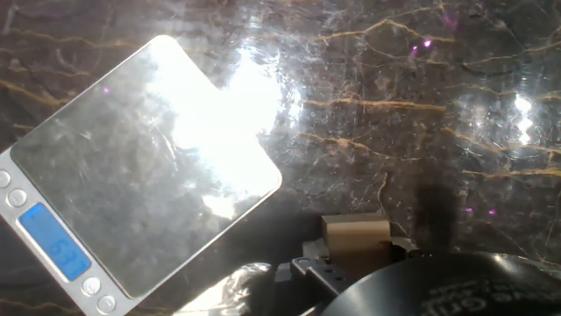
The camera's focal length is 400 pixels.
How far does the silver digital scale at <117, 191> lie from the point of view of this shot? 8.3 inches
